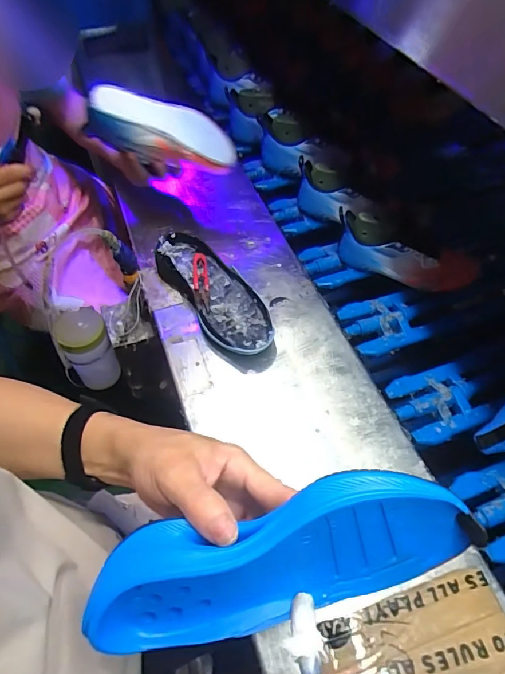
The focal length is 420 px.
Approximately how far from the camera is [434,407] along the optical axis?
1.807 feet

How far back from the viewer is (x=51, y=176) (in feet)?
2.87

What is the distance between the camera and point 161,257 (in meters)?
0.61

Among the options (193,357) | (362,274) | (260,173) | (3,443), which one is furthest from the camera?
(260,173)

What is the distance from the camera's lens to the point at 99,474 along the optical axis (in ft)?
1.15

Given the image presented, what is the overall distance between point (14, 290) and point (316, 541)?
2.588 feet

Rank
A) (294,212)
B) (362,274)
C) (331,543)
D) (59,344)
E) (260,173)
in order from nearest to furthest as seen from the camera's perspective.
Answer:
1. (331,543)
2. (59,344)
3. (362,274)
4. (294,212)
5. (260,173)

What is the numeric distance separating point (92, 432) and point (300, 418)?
24.9 centimetres

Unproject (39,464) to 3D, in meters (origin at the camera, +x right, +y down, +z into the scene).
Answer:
(-0.190, 0.113, 0.373)

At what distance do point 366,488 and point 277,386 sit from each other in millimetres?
296

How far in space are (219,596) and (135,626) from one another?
0.185 feet

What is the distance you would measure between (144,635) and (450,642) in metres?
0.28

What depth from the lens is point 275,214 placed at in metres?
0.79

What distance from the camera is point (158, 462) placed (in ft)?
0.97

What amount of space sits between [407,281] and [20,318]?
2.500 feet

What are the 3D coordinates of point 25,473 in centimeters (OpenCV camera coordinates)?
(-20.5, 12.3, 37.7)

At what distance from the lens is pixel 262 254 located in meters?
0.68

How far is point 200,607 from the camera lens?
0.903ft

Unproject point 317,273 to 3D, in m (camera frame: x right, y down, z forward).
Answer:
(0.110, -0.108, 0.707)

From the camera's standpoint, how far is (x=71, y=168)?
1004 mm

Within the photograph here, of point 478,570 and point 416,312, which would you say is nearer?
point 478,570

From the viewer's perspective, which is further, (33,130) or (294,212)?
(33,130)

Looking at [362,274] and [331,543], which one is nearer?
[331,543]
